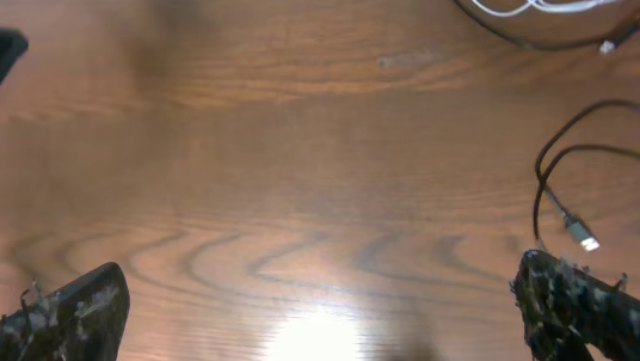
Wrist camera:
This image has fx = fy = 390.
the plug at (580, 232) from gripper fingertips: 440mm
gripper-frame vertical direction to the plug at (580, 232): down
